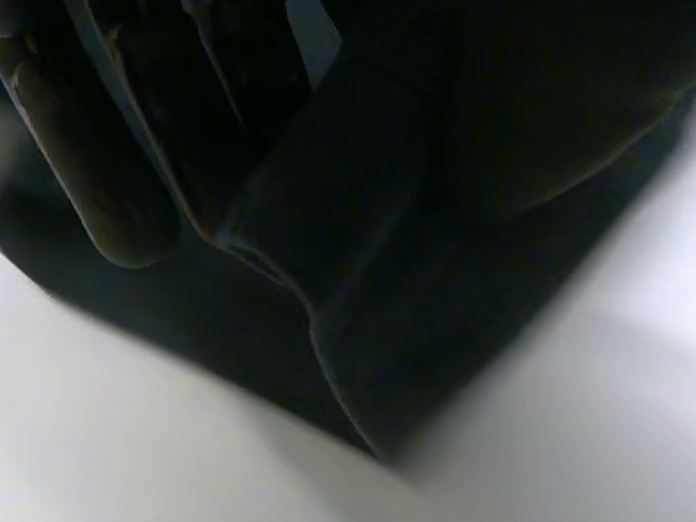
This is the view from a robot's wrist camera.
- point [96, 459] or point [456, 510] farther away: point [96, 459]
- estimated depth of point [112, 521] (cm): 19.3
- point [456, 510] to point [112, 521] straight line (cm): 9.6
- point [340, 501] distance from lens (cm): 17.8
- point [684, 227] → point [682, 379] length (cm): 4.2
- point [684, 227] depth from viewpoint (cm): 18.7
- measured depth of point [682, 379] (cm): 17.0
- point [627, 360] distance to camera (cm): 17.5
